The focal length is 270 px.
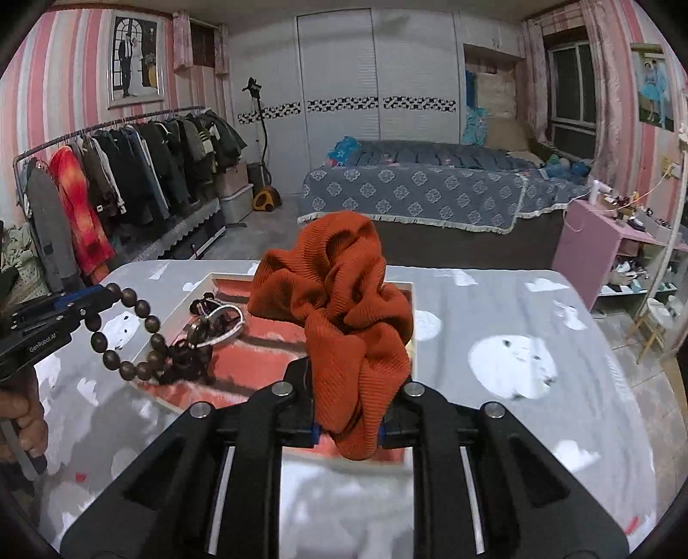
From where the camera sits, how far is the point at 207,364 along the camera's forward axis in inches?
10.94

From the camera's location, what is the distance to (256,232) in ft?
8.39

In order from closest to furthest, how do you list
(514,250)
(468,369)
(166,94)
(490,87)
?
(468,369)
(514,250)
(166,94)
(490,87)

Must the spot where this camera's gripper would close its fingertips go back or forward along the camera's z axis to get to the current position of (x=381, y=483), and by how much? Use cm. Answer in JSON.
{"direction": "forward", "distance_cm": 3.8}

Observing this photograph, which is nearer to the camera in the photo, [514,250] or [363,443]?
[363,443]

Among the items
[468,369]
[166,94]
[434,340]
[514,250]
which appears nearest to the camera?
[468,369]

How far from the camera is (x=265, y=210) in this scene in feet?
10.03

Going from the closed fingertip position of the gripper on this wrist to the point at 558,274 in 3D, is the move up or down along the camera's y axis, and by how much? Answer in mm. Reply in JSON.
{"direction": "up", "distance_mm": 35}

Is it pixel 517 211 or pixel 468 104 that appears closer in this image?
pixel 517 211

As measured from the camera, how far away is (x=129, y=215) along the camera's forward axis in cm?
142.0

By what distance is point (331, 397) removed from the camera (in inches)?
2.89

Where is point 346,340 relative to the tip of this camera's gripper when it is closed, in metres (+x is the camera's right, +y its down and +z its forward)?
(0.000, -0.015, -0.045)

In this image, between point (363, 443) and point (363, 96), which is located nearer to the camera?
point (363, 443)

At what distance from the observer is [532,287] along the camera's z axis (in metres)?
0.35

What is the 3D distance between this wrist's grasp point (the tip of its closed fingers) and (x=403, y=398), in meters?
0.06

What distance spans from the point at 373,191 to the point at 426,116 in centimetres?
217.5

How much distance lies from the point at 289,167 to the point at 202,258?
70.37 inches

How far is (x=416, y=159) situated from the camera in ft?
7.62

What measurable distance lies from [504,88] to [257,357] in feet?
12.72

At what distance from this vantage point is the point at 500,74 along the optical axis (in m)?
2.23

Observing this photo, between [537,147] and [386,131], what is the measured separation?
1900 millimetres

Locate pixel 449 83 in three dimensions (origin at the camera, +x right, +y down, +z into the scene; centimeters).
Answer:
(128.0, -230.9, 242.3)

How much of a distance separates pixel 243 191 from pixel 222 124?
0.92 meters

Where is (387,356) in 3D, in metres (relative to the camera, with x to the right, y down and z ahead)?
(0.015, 0.027, 0.084)

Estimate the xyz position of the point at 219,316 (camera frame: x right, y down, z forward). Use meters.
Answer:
(-0.171, 0.059, 0.335)

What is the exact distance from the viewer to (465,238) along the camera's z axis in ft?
4.72

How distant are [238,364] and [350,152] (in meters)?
2.53
